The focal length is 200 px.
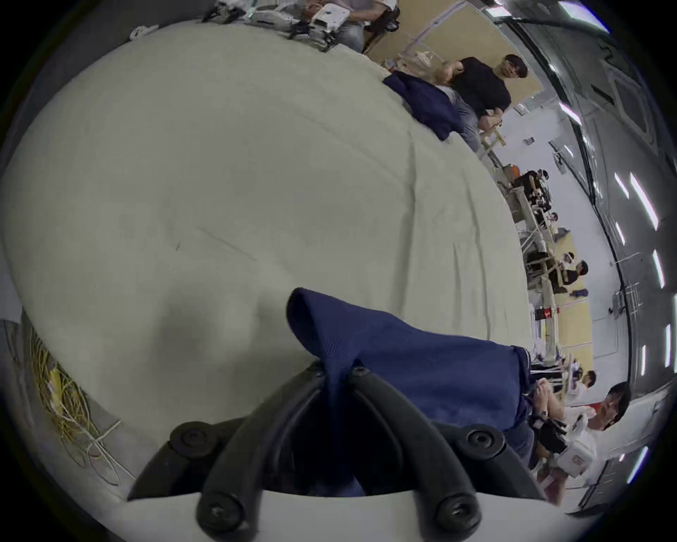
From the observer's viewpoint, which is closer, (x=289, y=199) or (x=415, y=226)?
(x=289, y=199)

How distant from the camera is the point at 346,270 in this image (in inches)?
8.04

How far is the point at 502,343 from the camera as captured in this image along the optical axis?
37.3cm

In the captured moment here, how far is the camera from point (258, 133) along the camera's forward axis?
0.636 ft

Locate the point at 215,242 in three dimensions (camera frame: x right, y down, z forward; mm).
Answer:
(-105, -25, 150)

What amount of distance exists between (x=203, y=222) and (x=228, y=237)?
0.028 m

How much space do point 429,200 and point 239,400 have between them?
391 mm

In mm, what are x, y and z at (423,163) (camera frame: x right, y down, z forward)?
(182, -233, 364)

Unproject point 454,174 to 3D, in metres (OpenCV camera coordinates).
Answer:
(0.318, -0.268, 0.449)

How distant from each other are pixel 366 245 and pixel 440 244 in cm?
16.1

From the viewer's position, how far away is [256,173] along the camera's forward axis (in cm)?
18.2

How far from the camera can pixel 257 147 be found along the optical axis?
0.188 m

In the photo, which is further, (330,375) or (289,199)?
(289,199)

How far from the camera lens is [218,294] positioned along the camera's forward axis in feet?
0.468

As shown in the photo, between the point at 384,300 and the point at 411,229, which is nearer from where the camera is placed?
the point at 384,300

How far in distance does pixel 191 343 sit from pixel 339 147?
0.948ft

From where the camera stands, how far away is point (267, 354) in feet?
0.490

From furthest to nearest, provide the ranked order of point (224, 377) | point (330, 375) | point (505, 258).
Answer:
point (505, 258) > point (224, 377) > point (330, 375)

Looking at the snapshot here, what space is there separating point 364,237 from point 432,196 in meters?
0.212

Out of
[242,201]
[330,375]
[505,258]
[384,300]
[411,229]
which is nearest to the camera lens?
[330,375]

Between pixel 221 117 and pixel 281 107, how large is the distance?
0.304ft

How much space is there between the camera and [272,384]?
0.144 m

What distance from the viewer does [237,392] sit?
12.9 cm
